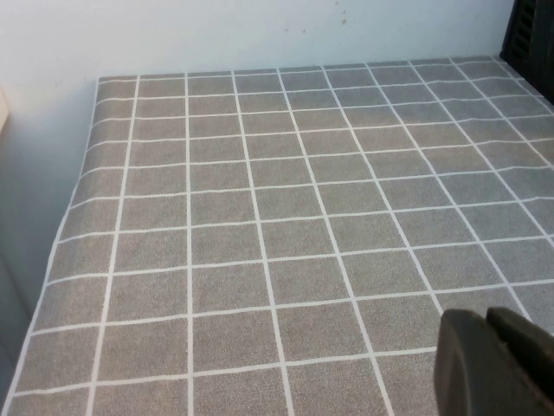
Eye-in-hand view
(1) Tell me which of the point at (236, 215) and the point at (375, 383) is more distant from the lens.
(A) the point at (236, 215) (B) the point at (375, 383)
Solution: (A) the point at (236, 215)
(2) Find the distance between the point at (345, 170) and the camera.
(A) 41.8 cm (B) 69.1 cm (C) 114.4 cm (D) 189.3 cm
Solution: (A) 41.8 cm
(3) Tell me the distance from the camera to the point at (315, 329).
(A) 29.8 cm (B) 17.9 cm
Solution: (A) 29.8 cm
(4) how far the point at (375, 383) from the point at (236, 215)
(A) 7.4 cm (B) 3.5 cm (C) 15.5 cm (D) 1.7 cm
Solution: (C) 15.5 cm
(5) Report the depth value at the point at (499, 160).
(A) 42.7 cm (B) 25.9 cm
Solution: (A) 42.7 cm
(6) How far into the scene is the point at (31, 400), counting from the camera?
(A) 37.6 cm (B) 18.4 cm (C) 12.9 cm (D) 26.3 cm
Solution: (D) 26.3 cm
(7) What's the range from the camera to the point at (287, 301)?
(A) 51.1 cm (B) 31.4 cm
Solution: (B) 31.4 cm
